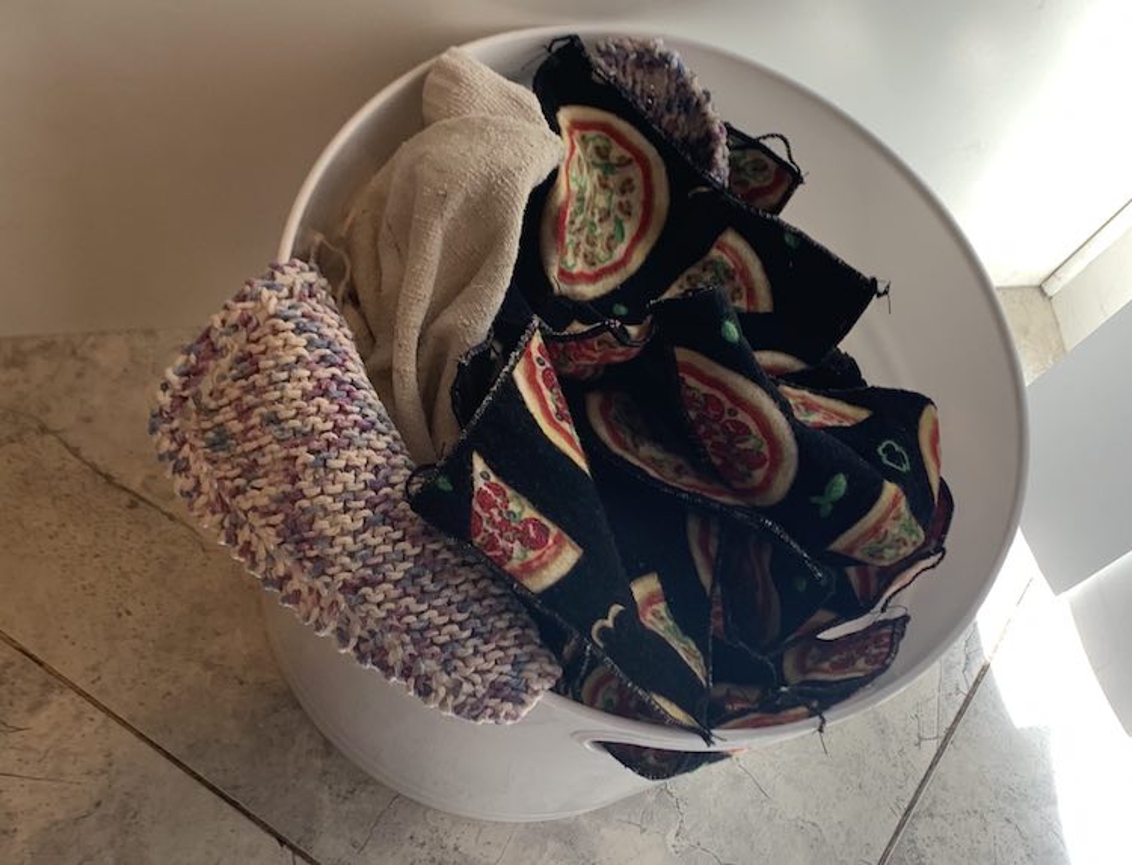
<question>Checking: how far is the multicolored knitted cloth located at (335, 501) from the beige terry hand towel located at (442, 242), in inches?</question>
<answer>4.5 in.</answer>
